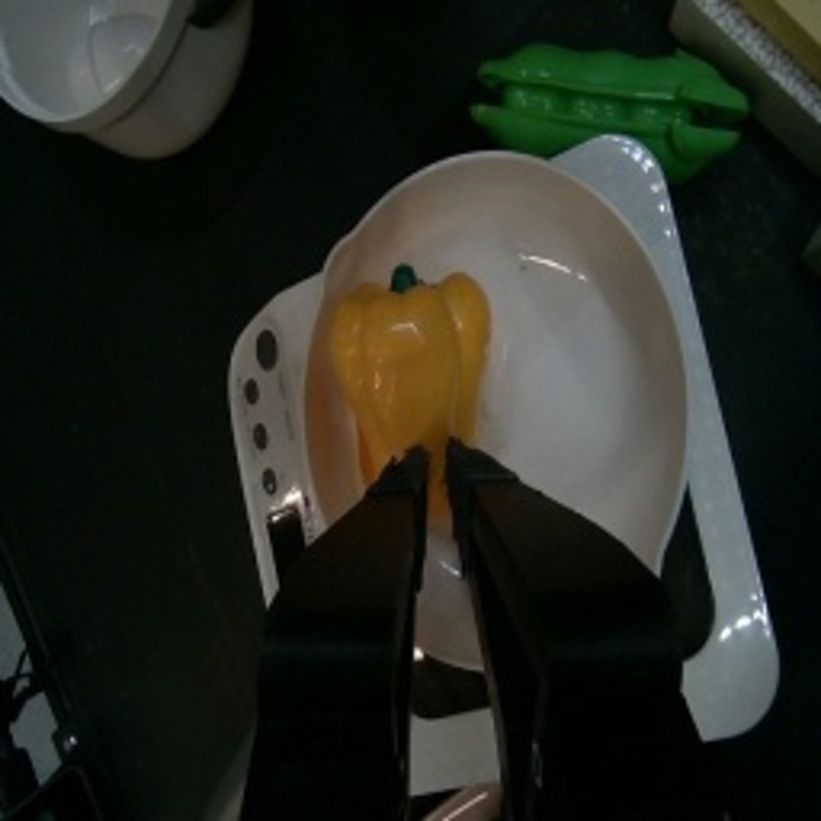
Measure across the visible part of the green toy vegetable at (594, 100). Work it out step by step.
Real size ~ 8.9 cm
Opposite edges: (480, 79), (739, 128)
Apparent size = sqrt((739 - 480)**2 + (128 - 79)**2) = 264 px
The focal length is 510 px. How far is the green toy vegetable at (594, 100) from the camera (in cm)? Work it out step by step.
Depth = focal length * real size / apparent size = 510 * 8.9 / 264 = 17.2 cm
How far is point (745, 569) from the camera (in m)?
0.15
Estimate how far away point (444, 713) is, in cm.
18.1
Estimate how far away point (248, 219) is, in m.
0.24
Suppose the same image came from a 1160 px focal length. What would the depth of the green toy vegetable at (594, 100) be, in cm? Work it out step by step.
Depth = focal length * real size / apparent size = 1160 * 8.9 / 264 = 39.1 cm
